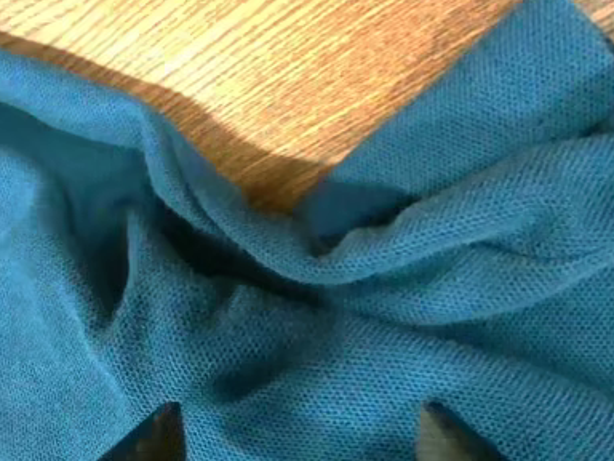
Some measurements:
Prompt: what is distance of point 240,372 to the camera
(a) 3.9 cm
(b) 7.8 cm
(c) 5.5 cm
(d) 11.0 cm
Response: d

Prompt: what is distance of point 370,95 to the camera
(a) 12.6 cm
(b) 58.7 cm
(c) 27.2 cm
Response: a

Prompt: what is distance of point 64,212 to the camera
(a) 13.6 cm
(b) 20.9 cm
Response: a

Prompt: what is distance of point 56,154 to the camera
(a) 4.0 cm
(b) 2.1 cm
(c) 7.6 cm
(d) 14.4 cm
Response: d

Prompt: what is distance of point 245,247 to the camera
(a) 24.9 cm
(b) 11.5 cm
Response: b

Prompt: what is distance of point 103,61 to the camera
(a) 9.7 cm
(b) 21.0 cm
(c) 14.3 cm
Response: c

